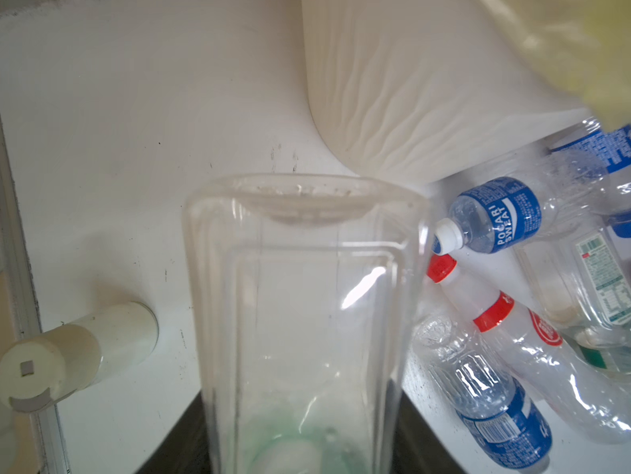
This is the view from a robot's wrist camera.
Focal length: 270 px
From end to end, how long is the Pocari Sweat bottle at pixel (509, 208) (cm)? 16.9 cm.
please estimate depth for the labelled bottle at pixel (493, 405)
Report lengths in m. 0.229 m.
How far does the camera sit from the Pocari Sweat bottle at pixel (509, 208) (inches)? 9.3 in.
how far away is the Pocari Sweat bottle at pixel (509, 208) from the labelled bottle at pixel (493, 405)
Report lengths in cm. 16.0 cm.
